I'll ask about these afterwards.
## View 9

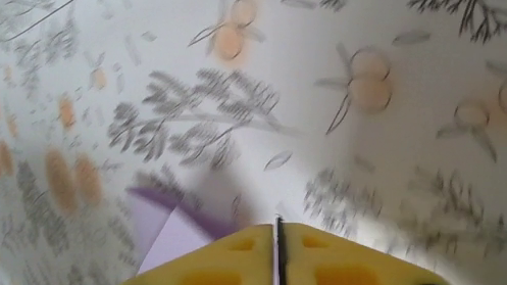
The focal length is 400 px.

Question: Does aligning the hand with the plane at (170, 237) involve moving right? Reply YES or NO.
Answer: NO.

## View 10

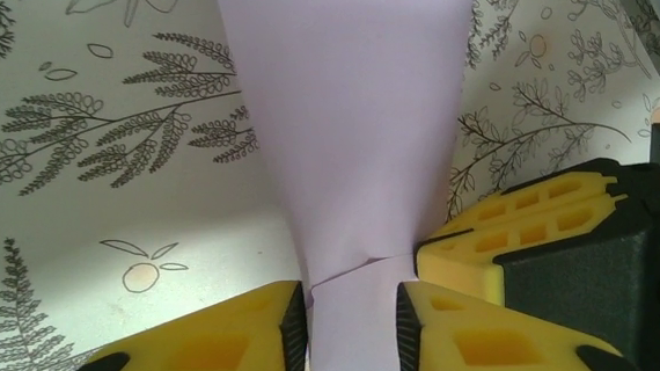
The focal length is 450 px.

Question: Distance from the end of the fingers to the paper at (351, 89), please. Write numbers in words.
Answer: Six centimetres.

